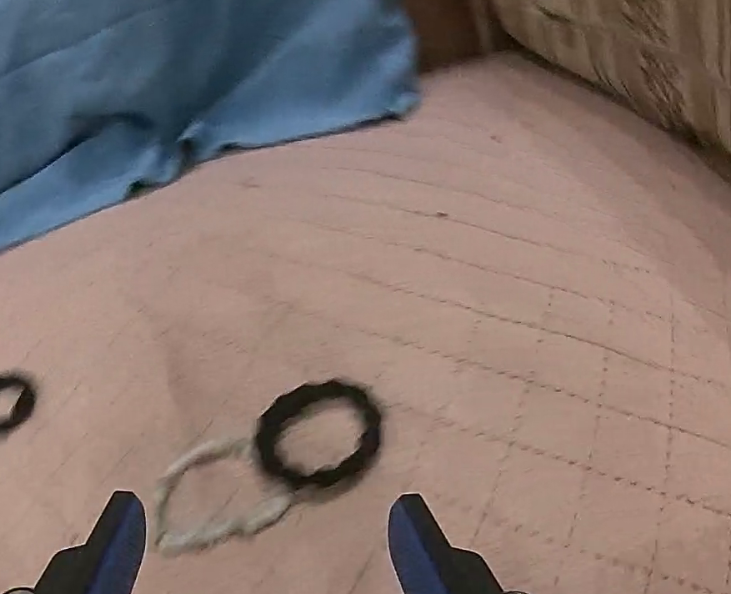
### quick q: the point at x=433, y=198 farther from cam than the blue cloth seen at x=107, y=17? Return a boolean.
False

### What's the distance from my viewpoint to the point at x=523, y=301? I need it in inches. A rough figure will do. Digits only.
10

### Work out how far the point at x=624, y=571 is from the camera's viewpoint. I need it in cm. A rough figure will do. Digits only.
15

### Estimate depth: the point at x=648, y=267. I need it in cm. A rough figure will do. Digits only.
27

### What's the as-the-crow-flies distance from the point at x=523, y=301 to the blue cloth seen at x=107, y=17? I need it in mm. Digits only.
448

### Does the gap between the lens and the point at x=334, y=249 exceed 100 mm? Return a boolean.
True

